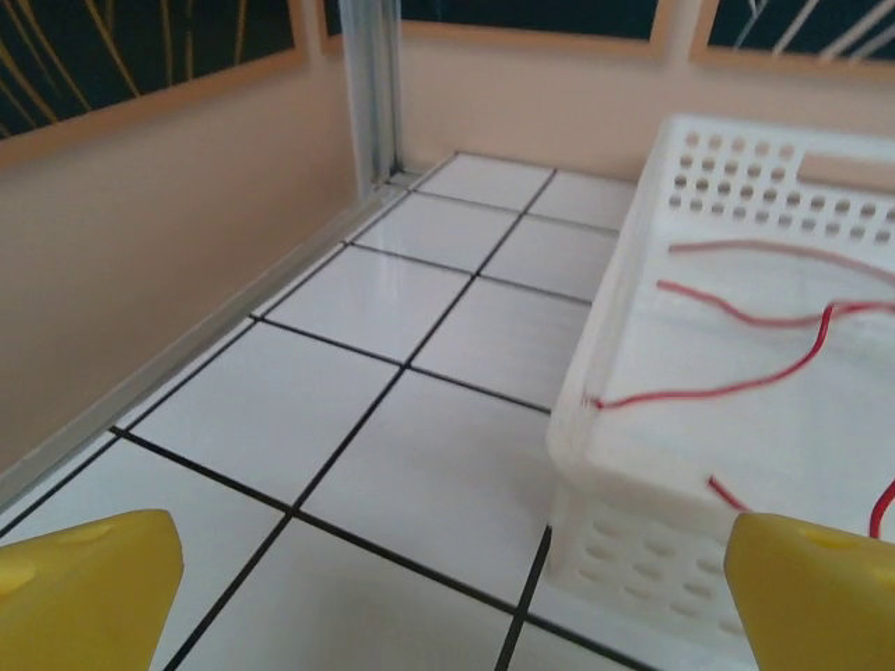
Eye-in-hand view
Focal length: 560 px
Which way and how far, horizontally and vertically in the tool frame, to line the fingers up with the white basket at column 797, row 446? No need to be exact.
Go 6 inches to the right and 3 inches down.
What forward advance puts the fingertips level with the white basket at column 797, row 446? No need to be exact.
Looks like 5 inches.
